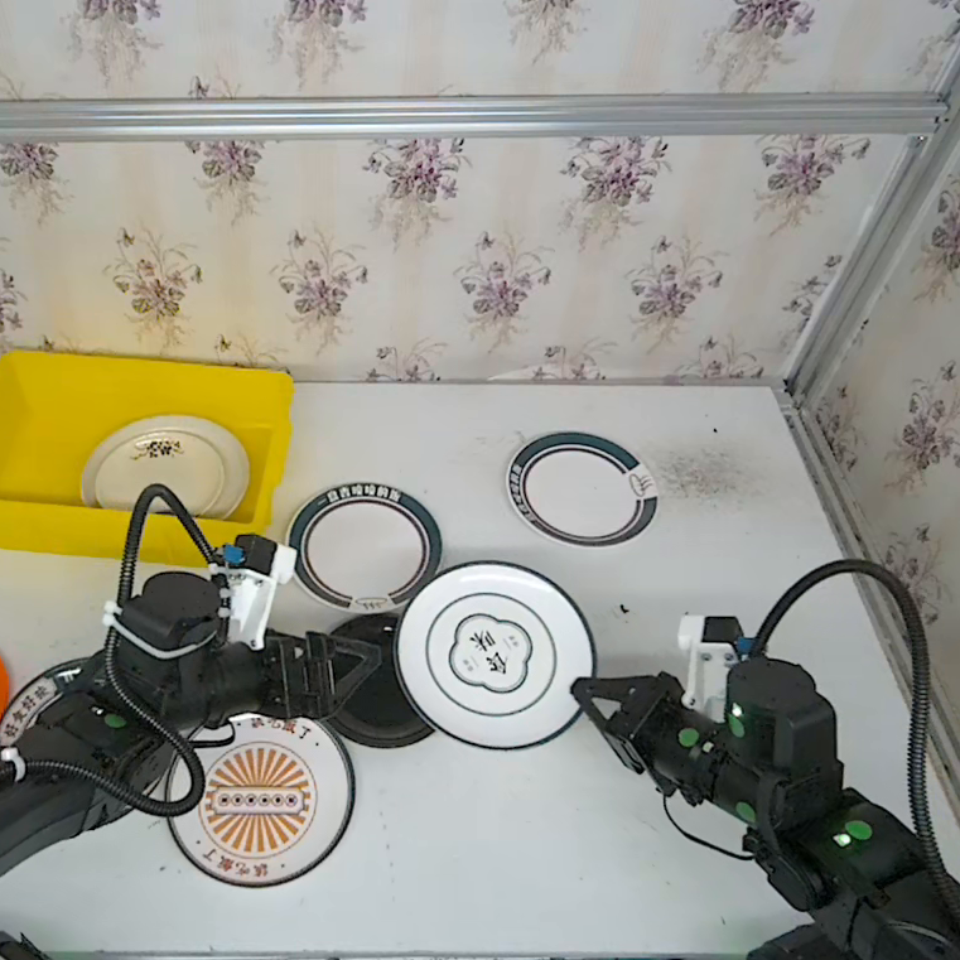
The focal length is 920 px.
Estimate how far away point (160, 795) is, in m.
0.864
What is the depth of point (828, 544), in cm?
109.4
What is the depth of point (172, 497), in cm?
72.5
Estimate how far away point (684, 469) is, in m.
1.157
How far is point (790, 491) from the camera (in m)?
1.143
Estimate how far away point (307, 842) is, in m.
0.844
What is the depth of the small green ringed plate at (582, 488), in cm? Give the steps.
Edge pixels: (505, 488), (659, 488)
Physical size: about 18.7 cm
Size in pixels = 659 - 505 = 154 px
Depth = focal length * physical size / size in pixels = 920 * 18.7 / 154 = 111.7 cm
